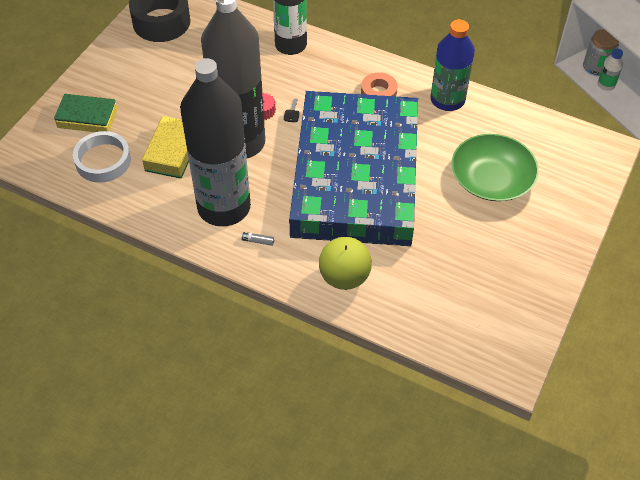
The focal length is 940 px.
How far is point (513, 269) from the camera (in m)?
1.467
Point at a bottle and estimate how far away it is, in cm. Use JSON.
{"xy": [452, 68], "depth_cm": 157.7}
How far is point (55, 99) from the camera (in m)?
1.673
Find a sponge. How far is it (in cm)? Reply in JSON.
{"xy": [85, 113], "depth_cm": 161.9}
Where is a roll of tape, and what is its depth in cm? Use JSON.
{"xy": [159, 24], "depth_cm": 172.5}
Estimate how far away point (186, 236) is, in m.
1.501
